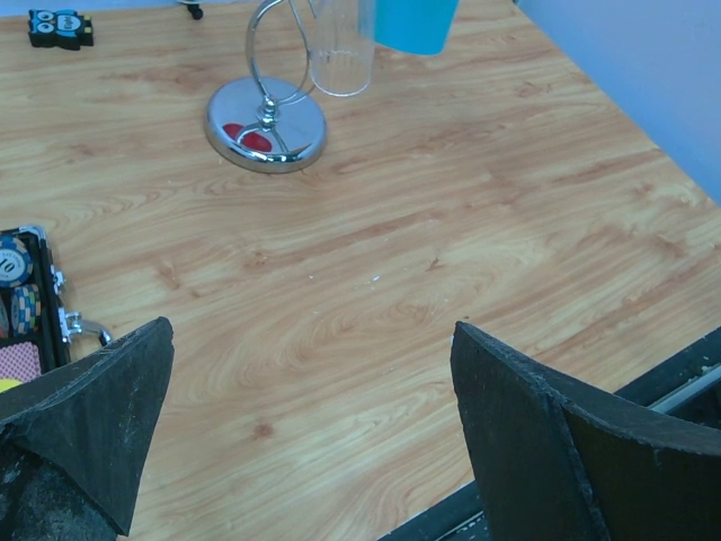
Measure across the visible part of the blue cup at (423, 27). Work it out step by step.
Real size ≈ 6.3 cm
Edges: (375, 27), (450, 27)
Size in the image = 450 - 375 = 75 px
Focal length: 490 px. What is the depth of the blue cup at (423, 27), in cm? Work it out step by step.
Distance from the camera = focal length · real size / size in the image = 490 · 6.3 / 75 = 41.2 cm
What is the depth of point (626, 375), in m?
0.52
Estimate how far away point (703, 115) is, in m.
0.73
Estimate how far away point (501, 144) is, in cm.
68.2
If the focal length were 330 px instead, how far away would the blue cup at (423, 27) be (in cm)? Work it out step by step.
Distance from the camera = focal length · real size / size in the image = 330 · 6.3 / 75 = 27.7 cm
